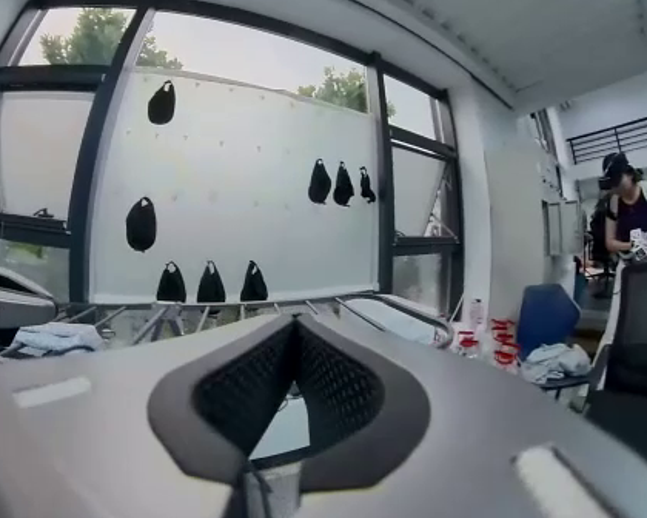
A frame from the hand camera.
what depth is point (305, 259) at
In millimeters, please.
It's roughly 1330 millimeters from the lens.
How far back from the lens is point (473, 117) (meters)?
1.616 meters or so.
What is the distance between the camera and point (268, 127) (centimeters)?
It's roughly 113.4 centimeters from the lens.
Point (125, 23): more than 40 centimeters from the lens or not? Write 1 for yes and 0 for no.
1
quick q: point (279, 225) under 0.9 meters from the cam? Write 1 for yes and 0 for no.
0
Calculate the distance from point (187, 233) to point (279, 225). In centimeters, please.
It comes to 48.0 centimeters.
